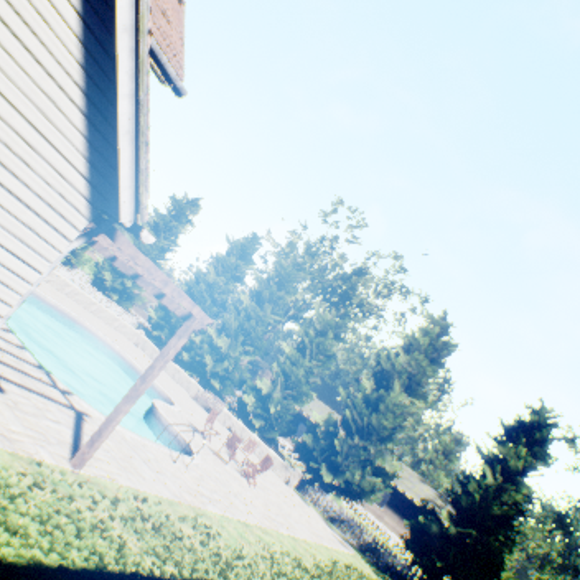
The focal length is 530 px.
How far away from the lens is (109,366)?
87.6 feet

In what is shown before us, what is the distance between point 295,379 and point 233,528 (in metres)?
21.1

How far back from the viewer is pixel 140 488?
32.5 ft

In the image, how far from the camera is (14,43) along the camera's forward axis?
15.2ft

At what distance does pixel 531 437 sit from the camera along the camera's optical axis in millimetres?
30080

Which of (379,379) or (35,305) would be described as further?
(379,379)

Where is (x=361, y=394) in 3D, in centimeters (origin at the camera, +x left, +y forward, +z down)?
(-409, 3239, 612)

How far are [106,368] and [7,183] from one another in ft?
75.5

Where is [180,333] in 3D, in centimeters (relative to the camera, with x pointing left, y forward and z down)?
(187, 876, 71)

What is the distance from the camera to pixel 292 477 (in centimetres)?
2902

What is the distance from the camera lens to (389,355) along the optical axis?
108 feet

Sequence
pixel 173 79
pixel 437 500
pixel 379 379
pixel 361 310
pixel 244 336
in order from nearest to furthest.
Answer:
pixel 173 79
pixel 379 379
pixel 244 336
pixel 361 310
pixel 437 500

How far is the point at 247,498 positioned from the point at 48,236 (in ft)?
44.2

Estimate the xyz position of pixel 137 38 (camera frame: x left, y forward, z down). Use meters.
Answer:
(1.55, 5.05, -2.55)

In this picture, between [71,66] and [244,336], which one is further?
[244,336]

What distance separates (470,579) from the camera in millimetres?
27429

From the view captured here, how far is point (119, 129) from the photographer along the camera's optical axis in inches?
214

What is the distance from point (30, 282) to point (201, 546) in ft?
20.9

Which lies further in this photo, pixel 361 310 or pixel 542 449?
pixel 361 310

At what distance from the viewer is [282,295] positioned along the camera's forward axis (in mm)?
37303

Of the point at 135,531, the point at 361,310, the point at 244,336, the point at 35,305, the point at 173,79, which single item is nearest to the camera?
the point at 173,79

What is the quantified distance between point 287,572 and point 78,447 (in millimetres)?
6257

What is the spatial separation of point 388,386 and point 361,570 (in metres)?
13.1
